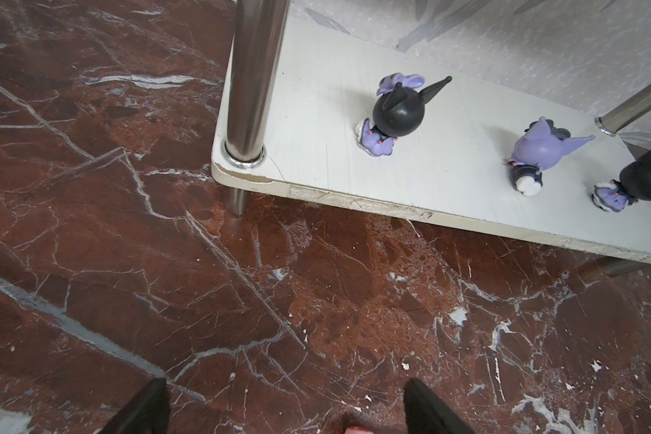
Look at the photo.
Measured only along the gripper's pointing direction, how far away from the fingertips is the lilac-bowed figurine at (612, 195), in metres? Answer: Looks like 0.196 metres.
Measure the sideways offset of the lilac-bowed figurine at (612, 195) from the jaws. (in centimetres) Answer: 31.1 centimetres right to line up with the lilac-bowed figurine at (612, 195).
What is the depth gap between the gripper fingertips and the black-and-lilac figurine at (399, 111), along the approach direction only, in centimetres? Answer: Still 14.7 centimetres.
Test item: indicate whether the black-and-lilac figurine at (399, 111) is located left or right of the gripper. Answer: The black-and-lilac figurine at (399, 111)? right.
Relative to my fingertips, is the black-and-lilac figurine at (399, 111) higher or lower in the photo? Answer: The black-and-lilac figurine at (399, 111) is higher in the photo.
